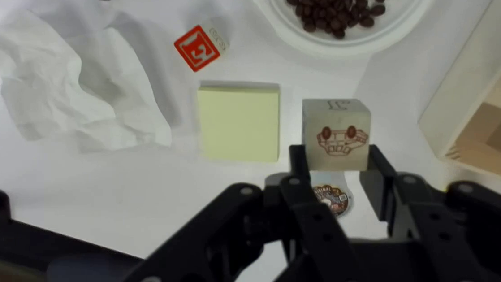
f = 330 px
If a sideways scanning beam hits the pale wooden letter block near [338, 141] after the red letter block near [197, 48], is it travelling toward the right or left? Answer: right
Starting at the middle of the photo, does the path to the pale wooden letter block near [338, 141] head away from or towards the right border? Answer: towards
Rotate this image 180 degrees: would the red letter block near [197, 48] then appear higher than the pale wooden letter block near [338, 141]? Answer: no
